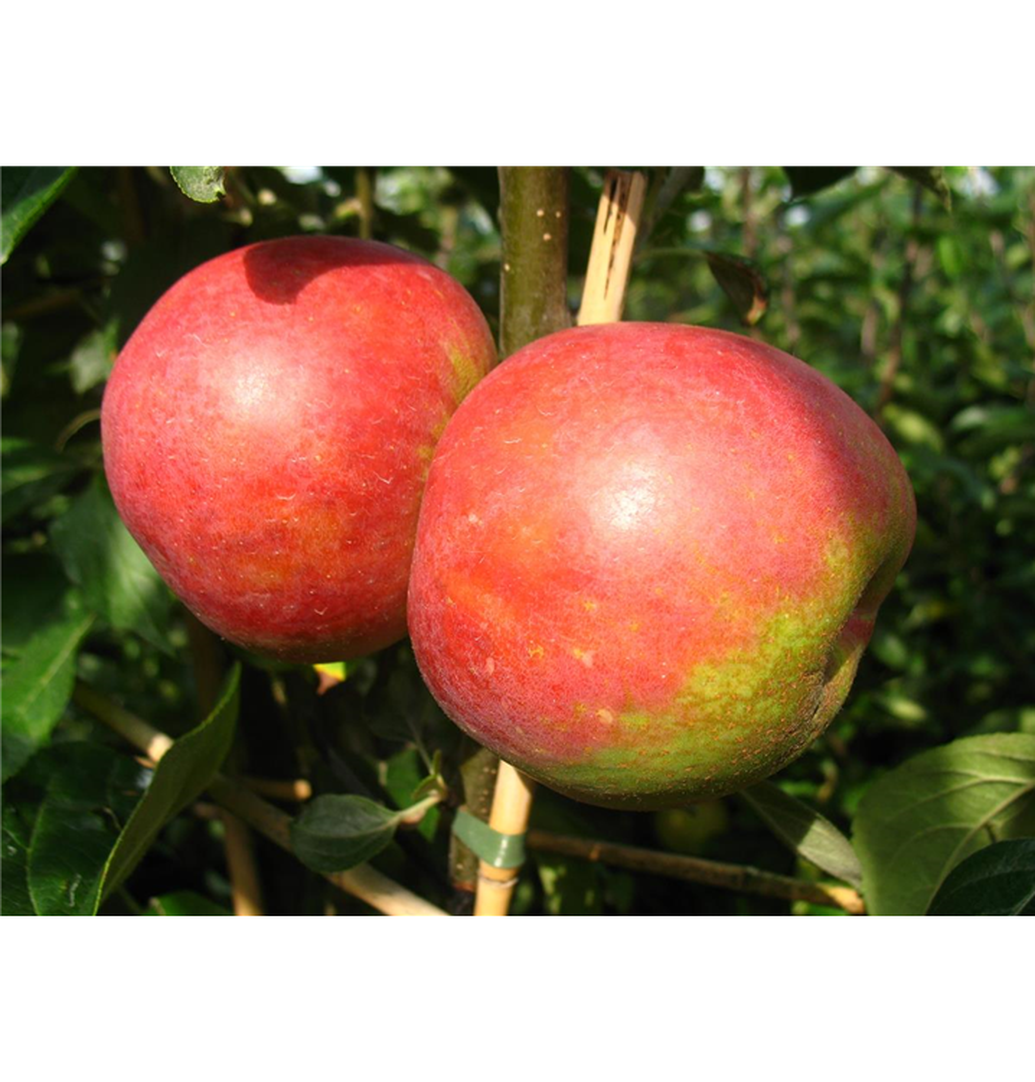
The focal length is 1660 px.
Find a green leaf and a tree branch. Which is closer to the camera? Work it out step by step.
Green leaf: at (176, 784), depth: about 29.1 cm
Tree branch: at (698, 872), depth: about 32.9 cm
Comparison: 29.1 < 32.9
Answer: green leaf
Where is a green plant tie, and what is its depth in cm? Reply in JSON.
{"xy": [489, 841], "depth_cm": 29.1}
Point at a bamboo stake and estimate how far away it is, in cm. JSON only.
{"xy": [596, 309], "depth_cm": 28.4}
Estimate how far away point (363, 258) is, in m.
0.28
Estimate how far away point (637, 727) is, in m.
0.25
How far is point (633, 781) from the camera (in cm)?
25.1
